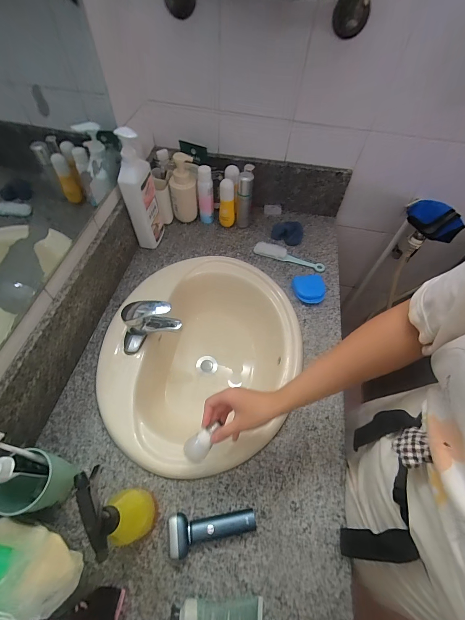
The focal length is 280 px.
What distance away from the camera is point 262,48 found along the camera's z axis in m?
0.602

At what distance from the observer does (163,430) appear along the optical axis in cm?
56.7

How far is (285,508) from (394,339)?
0.351 m

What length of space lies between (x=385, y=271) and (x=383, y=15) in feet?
2.416

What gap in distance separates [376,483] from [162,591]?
14.42 inches

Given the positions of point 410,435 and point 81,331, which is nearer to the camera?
point 410,435

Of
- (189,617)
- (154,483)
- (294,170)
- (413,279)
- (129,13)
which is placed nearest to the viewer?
(189,617)

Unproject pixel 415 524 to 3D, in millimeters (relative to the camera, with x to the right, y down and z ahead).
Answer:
(185, 216, 280)

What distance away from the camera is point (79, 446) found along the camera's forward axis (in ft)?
1.754

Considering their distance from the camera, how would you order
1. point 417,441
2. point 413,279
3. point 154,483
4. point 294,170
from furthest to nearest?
point 413,279 > point 294,170 > point 154,483 > point 417,441

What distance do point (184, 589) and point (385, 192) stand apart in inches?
40.76

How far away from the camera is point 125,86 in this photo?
725mm

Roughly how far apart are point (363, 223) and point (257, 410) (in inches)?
30.64

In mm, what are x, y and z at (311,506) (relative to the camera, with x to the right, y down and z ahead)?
(140, 348, 491)

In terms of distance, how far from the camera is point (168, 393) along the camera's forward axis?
73.4 cm

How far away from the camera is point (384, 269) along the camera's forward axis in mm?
1069

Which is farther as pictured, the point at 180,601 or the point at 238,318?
the point at 238,318

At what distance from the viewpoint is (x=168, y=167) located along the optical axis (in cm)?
82.9

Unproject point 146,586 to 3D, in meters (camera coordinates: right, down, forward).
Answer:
(-0.134, 0.430, 0.430)

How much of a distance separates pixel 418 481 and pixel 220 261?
62.9 centimetres

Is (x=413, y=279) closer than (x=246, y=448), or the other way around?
(x=246, y=448)

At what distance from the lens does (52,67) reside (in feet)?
2.427

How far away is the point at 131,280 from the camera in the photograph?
760 millimetres
